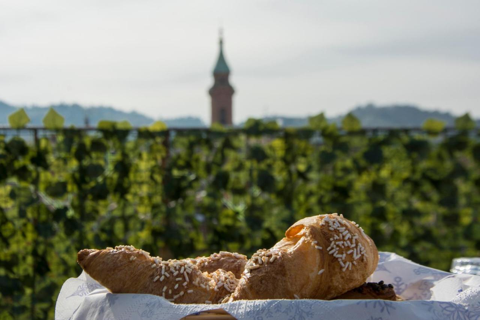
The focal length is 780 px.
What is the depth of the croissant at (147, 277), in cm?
58.1
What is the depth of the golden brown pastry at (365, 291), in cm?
58.7
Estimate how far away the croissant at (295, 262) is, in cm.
58.8
